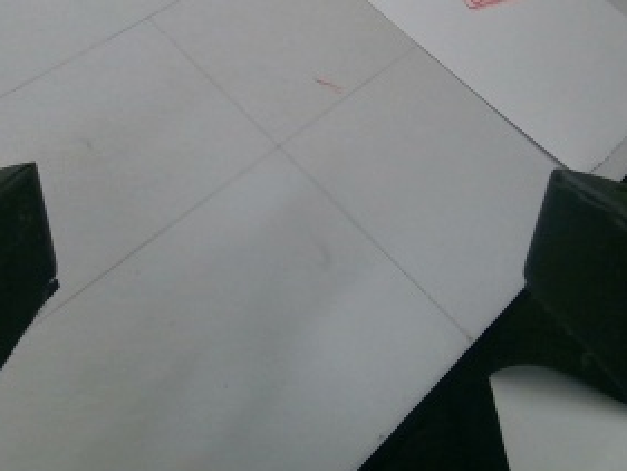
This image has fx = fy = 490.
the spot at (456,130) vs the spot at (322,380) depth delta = 5 cm
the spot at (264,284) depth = 18 cm
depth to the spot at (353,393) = 17 cm
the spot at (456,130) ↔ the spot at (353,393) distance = 13 cm
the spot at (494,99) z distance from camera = 24 cm
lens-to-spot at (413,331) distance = 18 cm
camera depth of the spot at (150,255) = 18 cm
